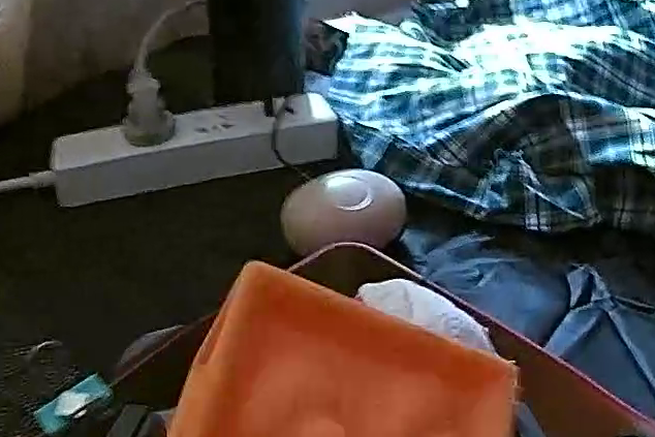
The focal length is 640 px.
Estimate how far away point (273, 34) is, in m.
0.412
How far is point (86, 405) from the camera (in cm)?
18.6
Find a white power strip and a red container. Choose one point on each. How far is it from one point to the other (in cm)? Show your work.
White power strip: at (228, 139), depth ≈ 38.9 cm
Red container: at (573, 409), depth ≈ 20.8 cm
Offset across the image ≈ 19.3 cm
Depth offset = 38.9 − 20.8 = 18.1 cm
Distance = √(offset across the image² + depth offset²) = √(19.3² + 18.1²) = 26.5 cm
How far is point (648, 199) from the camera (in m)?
0.335
